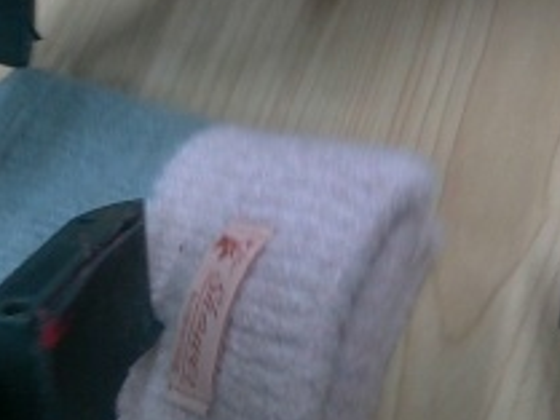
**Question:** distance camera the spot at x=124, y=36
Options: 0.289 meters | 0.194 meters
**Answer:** 0.194 meters

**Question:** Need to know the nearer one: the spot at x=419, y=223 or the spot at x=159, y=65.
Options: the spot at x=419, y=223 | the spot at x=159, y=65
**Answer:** the spot at x=419, y=223

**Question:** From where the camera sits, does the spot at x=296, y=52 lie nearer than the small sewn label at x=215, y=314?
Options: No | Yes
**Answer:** No

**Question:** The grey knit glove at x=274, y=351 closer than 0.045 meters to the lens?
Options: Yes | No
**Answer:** No

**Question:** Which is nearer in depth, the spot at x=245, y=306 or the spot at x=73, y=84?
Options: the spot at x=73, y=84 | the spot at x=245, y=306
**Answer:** the spot at x=245, y=306

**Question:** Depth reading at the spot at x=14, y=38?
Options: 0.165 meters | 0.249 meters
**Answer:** 0.165 meters

